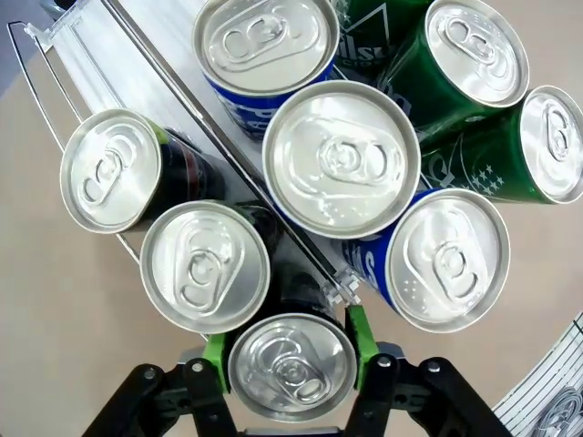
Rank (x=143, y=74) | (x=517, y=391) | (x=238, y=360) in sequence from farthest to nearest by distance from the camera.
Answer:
(x=517, y=391) > (x=143, y=74) > (x=238, y=360)

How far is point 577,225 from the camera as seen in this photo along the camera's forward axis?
255 mm

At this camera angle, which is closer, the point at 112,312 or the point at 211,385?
the point at 211,385

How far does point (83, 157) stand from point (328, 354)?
0.13m

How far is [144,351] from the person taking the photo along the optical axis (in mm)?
253

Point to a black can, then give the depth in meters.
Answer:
(291, 365), 0.112 meters

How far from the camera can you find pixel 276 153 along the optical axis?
0.10 m

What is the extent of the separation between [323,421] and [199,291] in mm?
213

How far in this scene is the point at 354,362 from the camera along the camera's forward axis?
0.369 feet

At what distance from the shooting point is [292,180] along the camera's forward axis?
103mm

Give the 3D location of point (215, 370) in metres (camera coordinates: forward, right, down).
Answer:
(0.101, -0.026, 0.050)

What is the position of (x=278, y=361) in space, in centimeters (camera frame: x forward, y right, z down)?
(11.2, -0.5, 5.1)

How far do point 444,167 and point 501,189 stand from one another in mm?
47

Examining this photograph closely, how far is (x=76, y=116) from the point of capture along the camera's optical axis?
0.24 metres

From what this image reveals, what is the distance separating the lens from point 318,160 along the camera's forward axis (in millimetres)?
102

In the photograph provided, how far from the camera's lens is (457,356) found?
258 mm

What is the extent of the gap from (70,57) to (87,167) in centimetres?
21.1

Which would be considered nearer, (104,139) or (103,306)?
(104,139)
